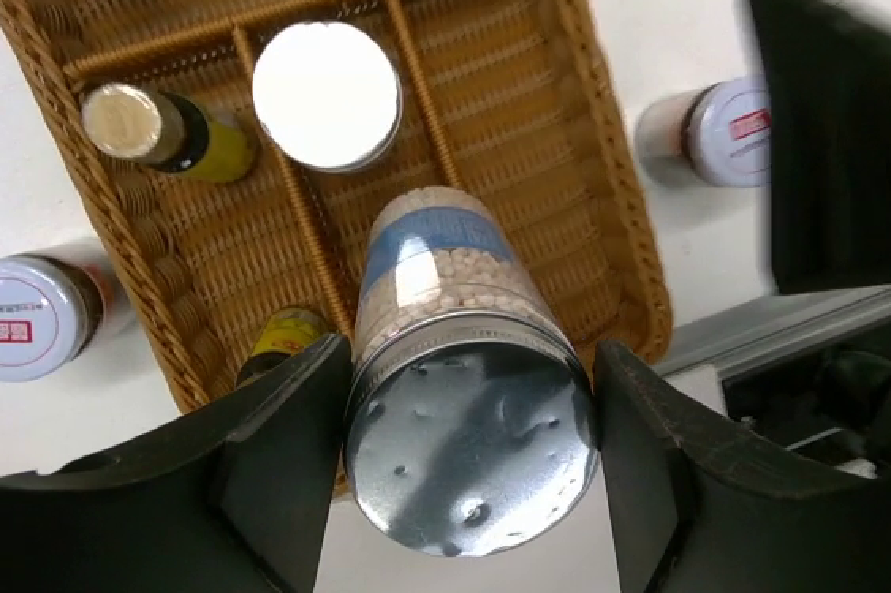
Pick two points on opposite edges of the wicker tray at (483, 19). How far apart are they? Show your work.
Actual span ~ 29.8 cm
Opposite edges: (67, 166), (614, 104)
Span in pixels = sqrt((614 - 67)**2 + (166 - 104)**2) = 551 px
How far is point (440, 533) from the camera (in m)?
0.134
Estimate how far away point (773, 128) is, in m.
0.156
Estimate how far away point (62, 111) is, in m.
0.318
